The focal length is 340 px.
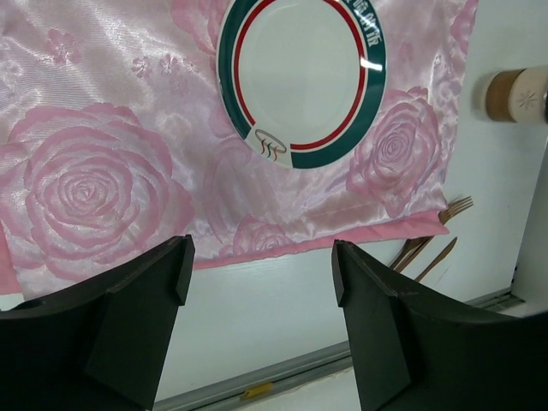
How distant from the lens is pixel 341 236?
0.43 m

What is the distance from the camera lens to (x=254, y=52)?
0.32 meters

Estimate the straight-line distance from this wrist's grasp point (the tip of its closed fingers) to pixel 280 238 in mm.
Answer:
226

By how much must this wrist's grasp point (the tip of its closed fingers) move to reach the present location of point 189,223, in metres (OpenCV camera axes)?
(-0.077, -0.002, 0.184)

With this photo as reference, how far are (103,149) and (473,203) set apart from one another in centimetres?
54.9

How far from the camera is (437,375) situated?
60 millimetres

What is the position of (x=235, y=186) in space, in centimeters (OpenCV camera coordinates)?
(-4.0, -2.3, 34.7)

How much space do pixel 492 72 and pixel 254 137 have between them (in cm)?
39.8

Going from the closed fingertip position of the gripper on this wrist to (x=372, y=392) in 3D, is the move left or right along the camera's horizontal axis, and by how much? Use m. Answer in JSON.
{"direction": "right", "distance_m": 0.034}

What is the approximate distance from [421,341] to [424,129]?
1.456 ft

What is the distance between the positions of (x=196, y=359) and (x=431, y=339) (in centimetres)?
38.4

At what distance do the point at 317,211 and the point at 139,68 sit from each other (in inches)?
9.22

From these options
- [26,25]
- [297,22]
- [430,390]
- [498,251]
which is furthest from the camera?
[498,251]

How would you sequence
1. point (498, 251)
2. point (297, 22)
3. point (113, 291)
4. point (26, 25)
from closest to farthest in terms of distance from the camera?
point (113, 291), point (26, 25), point (297, 22), point (498, 251)

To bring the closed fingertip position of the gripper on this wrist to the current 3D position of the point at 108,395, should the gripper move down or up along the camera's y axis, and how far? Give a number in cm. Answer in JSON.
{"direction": "down", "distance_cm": 3.0}

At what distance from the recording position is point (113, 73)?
0.27 metres

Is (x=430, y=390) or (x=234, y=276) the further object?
(x=234, y=276)

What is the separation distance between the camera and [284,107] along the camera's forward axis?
0.35 m

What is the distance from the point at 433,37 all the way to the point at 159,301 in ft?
1.51

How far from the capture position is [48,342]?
0.06 meters

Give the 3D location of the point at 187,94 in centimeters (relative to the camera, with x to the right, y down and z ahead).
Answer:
(-7.8, -10.3, 30.3)

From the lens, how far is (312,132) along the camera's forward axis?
0.37 meters

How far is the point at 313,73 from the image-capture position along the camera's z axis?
0.35 metres

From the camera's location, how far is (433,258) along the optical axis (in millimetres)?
546

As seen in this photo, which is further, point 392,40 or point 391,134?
point 391,134

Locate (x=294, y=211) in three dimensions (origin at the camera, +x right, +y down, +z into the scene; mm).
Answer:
(23, 4, 382)

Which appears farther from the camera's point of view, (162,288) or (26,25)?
(26,25)
